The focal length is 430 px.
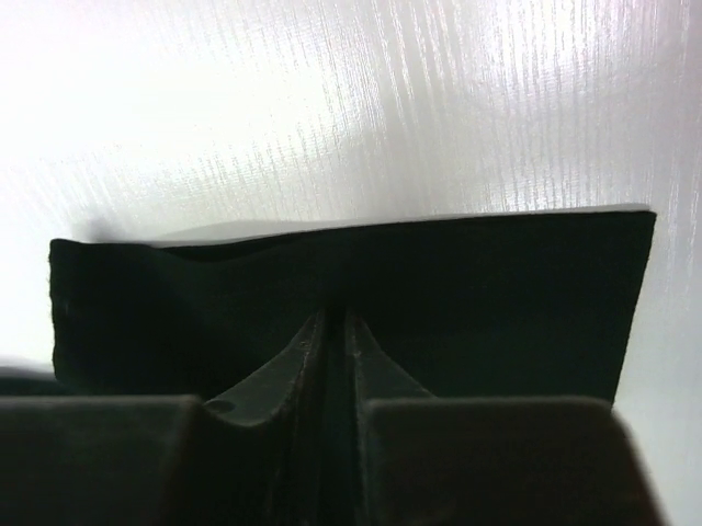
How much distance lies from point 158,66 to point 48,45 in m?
0.033

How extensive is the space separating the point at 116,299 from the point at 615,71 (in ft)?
0.562

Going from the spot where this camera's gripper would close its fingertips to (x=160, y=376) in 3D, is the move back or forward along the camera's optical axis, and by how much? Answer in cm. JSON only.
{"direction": "forward", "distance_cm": 2.1}

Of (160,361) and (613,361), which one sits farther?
(160,361)

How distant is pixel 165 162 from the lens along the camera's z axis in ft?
0.431

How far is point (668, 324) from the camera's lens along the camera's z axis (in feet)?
0.427

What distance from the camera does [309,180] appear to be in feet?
0.416

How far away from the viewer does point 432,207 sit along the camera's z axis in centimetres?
12.5

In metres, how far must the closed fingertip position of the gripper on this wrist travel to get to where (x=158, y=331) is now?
0.070

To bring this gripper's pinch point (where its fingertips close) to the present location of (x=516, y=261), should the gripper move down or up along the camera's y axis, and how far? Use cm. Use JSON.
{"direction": "up", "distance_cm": 2.1}

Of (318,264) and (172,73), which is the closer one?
(172,73)

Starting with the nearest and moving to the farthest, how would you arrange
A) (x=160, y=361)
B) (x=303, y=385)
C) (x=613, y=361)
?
(x=303, y=385), (x=613, y=361), (x=160, y=361)

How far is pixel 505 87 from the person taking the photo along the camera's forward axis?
0.352ft

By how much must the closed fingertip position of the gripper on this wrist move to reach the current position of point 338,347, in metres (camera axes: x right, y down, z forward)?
(0.001, 0.009, 0.002)

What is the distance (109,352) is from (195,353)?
36 mm

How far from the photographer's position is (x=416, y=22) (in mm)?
104

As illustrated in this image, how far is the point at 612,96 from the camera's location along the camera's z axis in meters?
0.104

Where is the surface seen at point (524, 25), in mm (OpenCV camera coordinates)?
(40, -57, 100)

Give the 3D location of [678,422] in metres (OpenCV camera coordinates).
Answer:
(0.112, 0.054, 0.146)

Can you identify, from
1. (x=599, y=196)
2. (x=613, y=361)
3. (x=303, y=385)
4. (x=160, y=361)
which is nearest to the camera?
(x=303, y=385)

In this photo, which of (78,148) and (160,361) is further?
(160,361)

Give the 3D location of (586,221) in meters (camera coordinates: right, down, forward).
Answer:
(0.064, -0.012, 0.119)

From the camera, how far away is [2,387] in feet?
0.634

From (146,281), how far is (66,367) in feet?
0.191

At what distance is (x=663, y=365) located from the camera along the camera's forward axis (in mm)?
137

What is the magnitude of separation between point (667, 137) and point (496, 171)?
0.136ft

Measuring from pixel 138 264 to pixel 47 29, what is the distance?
74 mm
